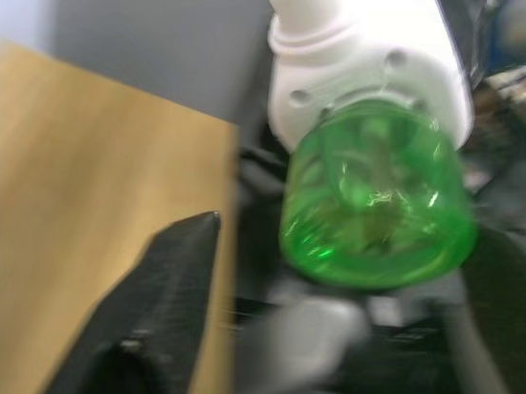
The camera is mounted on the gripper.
Q: Judging by the image, how wide do you think the green translucent bottle is (cm)?
A: For the green translucent bottle, the width is 4.3 centimetres.
